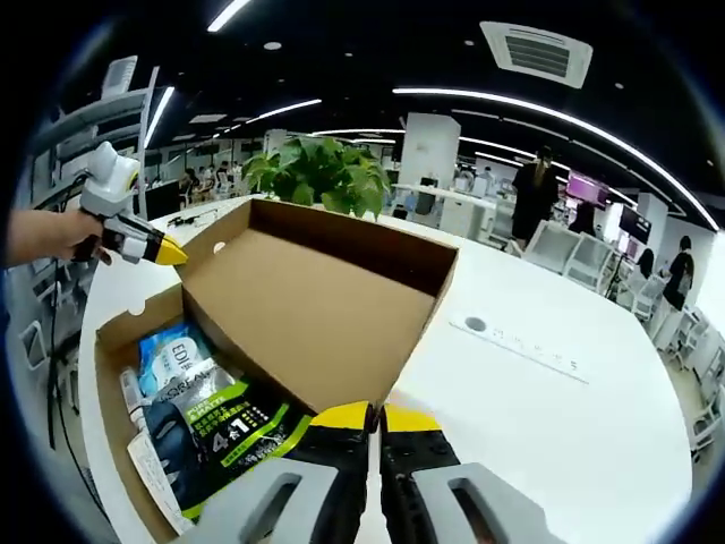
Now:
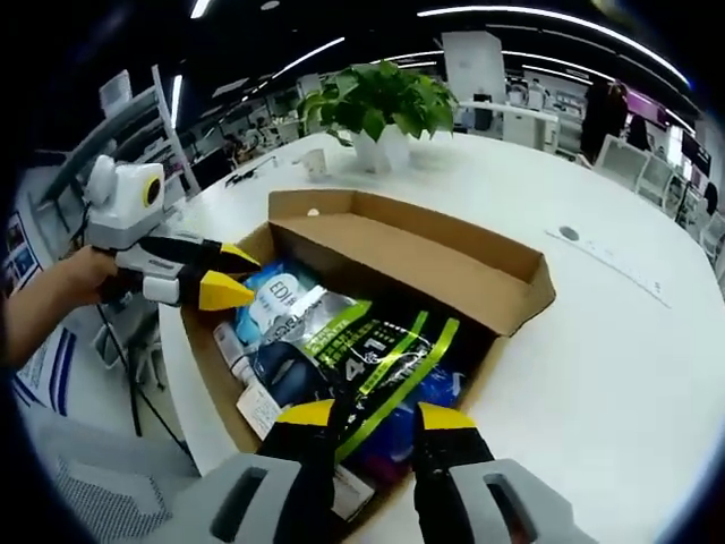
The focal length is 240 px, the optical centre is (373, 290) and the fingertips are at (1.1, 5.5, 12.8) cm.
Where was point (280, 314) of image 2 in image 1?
[176, 375]
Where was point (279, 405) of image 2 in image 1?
[159, 458]
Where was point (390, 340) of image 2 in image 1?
[253, 424]
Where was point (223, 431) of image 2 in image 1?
[120, 471]
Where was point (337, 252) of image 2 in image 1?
[224, 333]
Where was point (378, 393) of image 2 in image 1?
[234, 468]
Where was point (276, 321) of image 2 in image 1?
[171, 381]
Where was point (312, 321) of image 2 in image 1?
[198, 390]
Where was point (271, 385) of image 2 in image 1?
[155, 439]
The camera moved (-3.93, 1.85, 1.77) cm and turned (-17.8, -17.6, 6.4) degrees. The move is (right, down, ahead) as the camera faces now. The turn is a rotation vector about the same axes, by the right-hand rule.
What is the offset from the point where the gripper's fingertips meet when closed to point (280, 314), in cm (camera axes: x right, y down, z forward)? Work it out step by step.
Match in image 1: (176, 375)
Lens distortion: too large to triangulate
Depth ≈ 24.0 cm
Right of the camera ≈ -9.8 cm
Down from the camera ≈ 2.5 cm
From the fingertips = (right, down, depth) − fingertips = (-9.8, 2.5, 24.0) − (1.1, 5.5, 12.8) = (-10.9, -3.0, 11.2) cm
Between the fingers? no
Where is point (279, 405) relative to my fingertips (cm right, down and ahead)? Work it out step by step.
Match in image 1: (159, 458)
Lens distortion: too large to triangulate
Depth ≈ 14.3 cm
Right of the camera ≈ -6.5 cm
Down from the camera ≈ 7.9 cm
From the fingertips = (right, down, depth) − fingertips = (-6.5, 7.9, 14.3) − (1.1, 5.5, 12.8) = (-7.6, 2.4, 1.5) cm
Between the fingers? no
